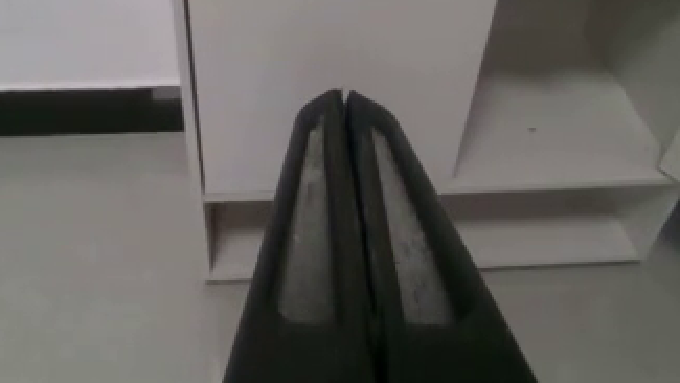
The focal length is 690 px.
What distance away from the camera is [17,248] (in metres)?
0.71

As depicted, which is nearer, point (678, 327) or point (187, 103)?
point (187, 103)

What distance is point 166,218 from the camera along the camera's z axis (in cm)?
75.7

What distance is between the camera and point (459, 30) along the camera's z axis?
516mm

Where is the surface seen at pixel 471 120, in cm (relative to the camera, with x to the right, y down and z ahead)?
(13.3, -7.4, 71.0)

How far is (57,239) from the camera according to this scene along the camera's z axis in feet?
2.38

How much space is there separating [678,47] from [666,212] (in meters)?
0.16

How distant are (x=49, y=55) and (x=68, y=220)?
0.19 metres

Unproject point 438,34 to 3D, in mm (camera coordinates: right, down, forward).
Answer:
(73, -119, 515)

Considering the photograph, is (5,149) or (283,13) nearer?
(283,13)

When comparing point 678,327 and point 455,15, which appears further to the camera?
point 678,327

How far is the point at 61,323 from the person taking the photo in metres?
0.66

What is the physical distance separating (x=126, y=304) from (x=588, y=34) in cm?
59.7

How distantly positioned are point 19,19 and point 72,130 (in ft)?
0.51

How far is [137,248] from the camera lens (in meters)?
0.73

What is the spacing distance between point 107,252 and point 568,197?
1.691 ft

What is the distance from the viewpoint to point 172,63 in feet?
2.58

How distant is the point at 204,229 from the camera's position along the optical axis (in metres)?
0.63

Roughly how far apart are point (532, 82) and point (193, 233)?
1.329 feet

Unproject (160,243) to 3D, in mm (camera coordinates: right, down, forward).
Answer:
(-196, 56, 733)

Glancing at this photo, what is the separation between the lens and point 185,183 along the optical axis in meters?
0.79
